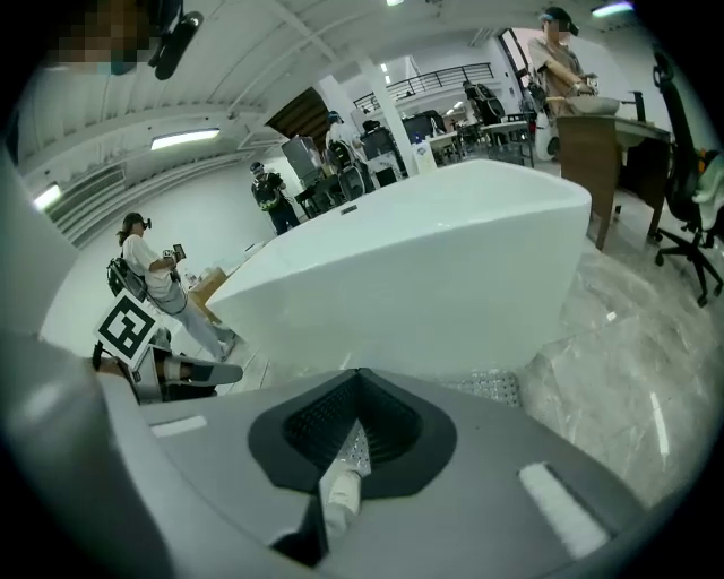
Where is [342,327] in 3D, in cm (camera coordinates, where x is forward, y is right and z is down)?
(50.6, -5.3, 12.4)

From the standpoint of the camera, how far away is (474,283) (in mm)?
294

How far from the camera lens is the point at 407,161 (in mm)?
2445

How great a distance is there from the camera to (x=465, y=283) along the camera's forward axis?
0.984 feet

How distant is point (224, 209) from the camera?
118.82 inches

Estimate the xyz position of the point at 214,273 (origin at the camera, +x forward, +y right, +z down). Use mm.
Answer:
(2185, -2251, -207)

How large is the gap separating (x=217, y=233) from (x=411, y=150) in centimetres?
399.9

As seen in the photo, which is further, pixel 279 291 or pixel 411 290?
pixel 279 291

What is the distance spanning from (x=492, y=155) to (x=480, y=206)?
113.72 inches

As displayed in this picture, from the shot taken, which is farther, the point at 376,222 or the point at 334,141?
the point at 334,141

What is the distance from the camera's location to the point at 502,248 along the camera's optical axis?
232 mm

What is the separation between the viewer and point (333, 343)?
0.591 meters

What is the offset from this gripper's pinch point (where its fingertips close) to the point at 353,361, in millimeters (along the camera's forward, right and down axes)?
(553, -18, 250)

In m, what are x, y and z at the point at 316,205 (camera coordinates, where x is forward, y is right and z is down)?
(3.250, -0.888, -1.660)

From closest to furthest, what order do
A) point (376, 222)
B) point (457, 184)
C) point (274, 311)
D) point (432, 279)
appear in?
point (432, 279), point (274, 311), point (457, 184), point (376, 222)

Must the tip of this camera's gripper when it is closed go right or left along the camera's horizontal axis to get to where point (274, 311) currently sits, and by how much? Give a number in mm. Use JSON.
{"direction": "left", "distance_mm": 284}

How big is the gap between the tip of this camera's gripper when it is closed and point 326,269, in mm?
278

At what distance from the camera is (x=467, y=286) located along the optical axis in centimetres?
30.3

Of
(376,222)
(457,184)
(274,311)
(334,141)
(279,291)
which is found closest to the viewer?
(279,291)

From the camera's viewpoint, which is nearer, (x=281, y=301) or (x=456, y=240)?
(x=456, y=240)

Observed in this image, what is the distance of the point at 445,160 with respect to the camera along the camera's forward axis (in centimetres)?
252.3

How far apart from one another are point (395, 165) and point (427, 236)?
8.669ft

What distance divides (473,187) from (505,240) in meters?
0.600

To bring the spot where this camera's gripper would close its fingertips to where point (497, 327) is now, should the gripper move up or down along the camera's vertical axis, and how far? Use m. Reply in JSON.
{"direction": "down", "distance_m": 0.048}

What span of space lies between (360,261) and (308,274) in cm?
13.4

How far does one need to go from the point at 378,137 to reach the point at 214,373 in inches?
142.28

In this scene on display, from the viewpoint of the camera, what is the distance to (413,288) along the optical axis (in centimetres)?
34.2
